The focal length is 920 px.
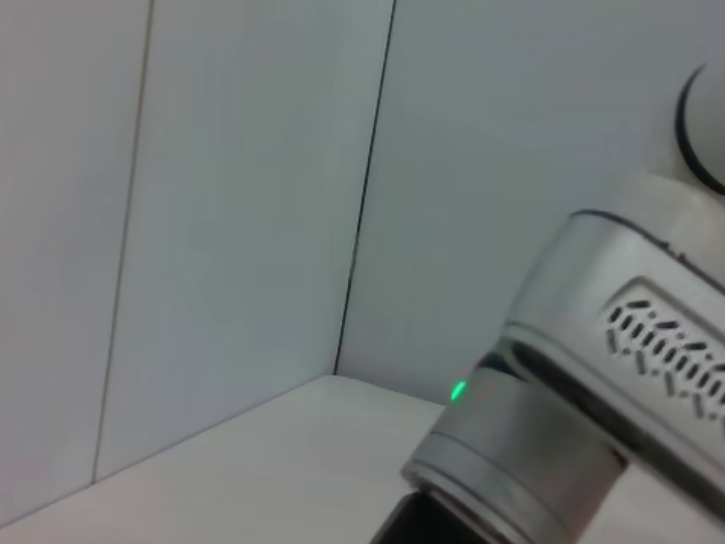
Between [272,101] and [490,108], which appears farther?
[490,108]

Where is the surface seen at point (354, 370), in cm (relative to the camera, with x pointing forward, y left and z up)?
(101.0, 0.8, -10.7)

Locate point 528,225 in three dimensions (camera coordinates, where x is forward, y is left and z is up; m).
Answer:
(0.934, -0.166, 0.047)

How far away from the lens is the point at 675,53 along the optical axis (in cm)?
87.6

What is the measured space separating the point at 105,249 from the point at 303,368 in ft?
1.223

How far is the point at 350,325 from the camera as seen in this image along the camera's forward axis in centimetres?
100.7

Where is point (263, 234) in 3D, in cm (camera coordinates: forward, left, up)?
(79.7, 8.5, 3.2)

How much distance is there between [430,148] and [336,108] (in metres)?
0.128

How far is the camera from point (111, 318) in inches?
24.72

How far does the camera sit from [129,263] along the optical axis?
24.86 inches

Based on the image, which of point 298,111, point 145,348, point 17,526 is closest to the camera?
point 17,526

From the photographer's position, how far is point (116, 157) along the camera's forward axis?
593 mm

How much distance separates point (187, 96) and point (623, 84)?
450 millimetres

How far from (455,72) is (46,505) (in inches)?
22.43

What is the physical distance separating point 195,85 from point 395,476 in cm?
35.3

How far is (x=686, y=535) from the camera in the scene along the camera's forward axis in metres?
0.754

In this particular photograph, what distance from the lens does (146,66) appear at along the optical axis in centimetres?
59.8

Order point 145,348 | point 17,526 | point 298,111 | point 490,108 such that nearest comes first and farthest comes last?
point 17,526
point 145,348
point 298,111
point 490,108

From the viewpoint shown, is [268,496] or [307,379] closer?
[268,496]

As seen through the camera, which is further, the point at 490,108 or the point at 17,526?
the point at 490,108

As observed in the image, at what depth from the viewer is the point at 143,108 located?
606 millimetres

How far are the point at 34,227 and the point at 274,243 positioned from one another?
30.3 centimetres

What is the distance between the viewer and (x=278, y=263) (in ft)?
2.748
